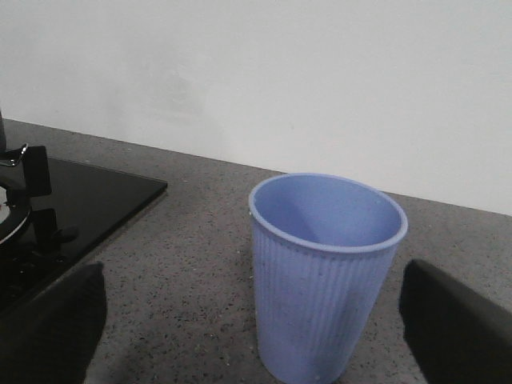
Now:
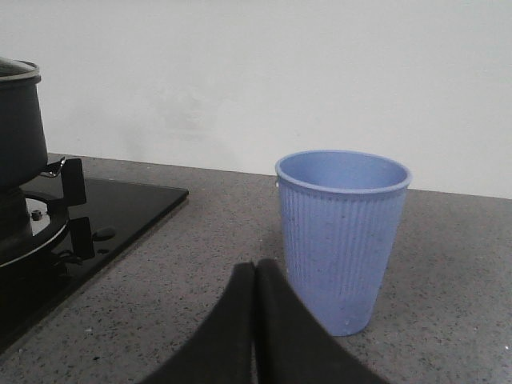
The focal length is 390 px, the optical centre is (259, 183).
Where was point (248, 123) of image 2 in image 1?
[239, 110]
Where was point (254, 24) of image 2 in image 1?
[252, 0]
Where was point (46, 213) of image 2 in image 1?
[6, 204]
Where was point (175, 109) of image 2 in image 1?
[161, 88]
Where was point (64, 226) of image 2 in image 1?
[25, 219]
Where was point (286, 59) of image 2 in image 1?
[285, 44]
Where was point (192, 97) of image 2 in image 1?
[179, 76]
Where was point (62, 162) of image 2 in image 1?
[23, 149]
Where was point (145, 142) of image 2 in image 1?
[127, 120]
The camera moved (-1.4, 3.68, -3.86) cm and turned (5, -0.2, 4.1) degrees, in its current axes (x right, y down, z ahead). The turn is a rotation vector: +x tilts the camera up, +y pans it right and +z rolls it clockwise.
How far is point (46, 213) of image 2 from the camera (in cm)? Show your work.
Same point in image 1: (6, 204)
Lens distortion: small
With the camera's turn undone = (6, 204) rotated by (-5, 0.2, -4.1) degrees = (9, 256)
Parallax in y = 256 - 213 = 43 px
Pixels from centre = 256 - 183 = 73 px
Depth = (focal length * move down - pixels from centre * move ahead) / parallax = (390 * 3.68 - 73 * (-3.86)) / 43 = (1435.2 - (-281.78)) / 43 = 1716.98 / 43 = 39.9 cm
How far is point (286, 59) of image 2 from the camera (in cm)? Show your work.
Same point in image 1: (285, 44)
Lens distortion: small
With the camera's turn undone = (285, 44) rotated by (-5, 0.2, -4.1) degrees = (277, 80)
Parallax in y = 80 - 59 = 21 px
Pixels from centre = 80 - 183 = -103 px
Depth = (focal length * move down - pixels from centre * move ahead) / parallax = (390 * 3.68 - (-103) * (-3.86)) / 21 = (1435.2 - 397.58) / 21 = 1037.62 / 21 = 49.4 cm
